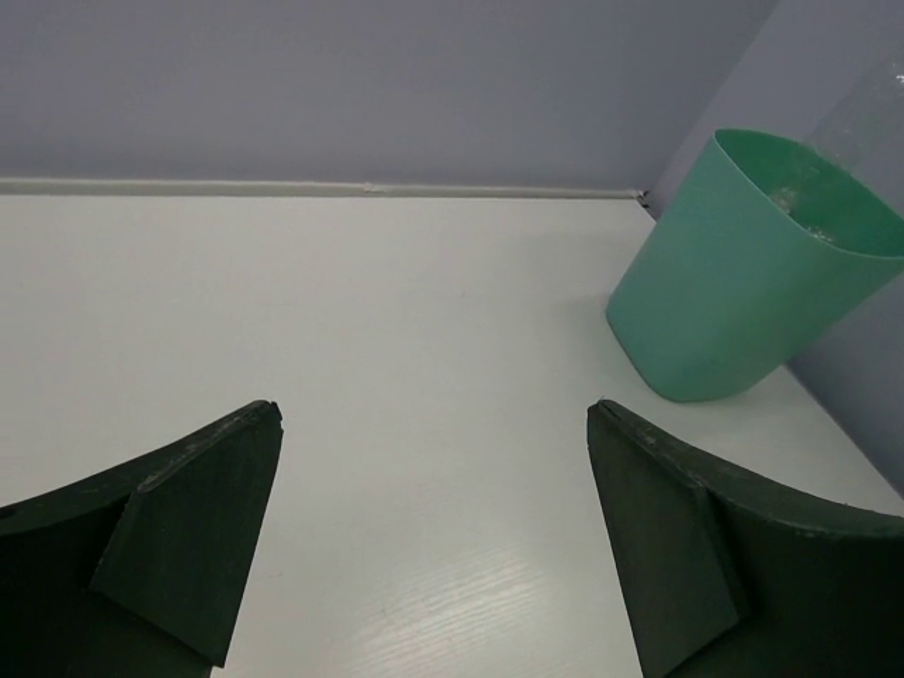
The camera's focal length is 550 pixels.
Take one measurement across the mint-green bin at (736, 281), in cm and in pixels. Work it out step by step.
Real span ~ 32.0 cm
Edge pixels: (683, 400), (831, 164)
Span in the image = sqrt((831 - 683)**2 + (400 - 164)**2) = 279 px
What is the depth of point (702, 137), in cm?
93.2
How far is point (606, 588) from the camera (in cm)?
48.7
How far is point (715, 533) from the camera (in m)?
0.08
